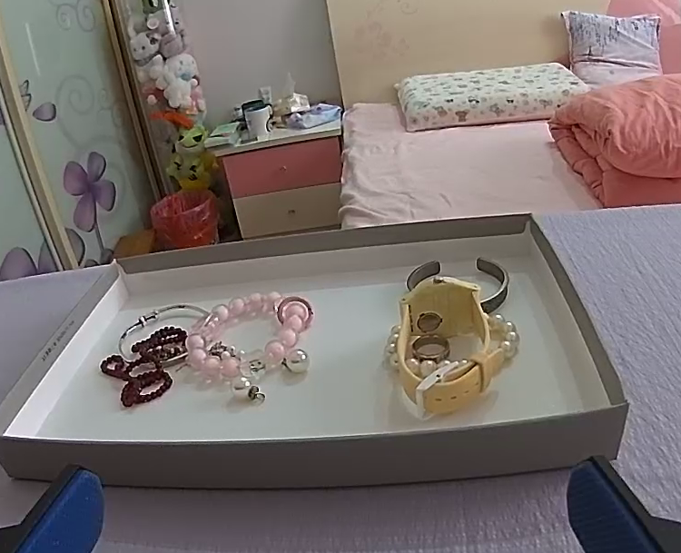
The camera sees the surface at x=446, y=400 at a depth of 26 cm.
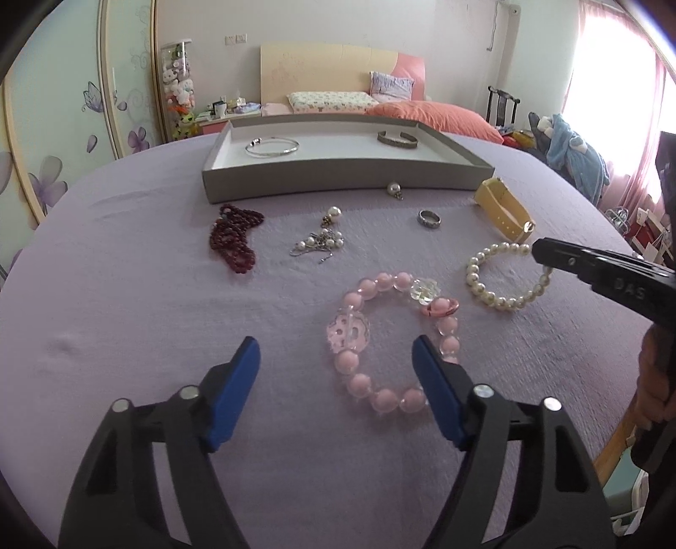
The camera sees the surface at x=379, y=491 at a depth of 8 cm.
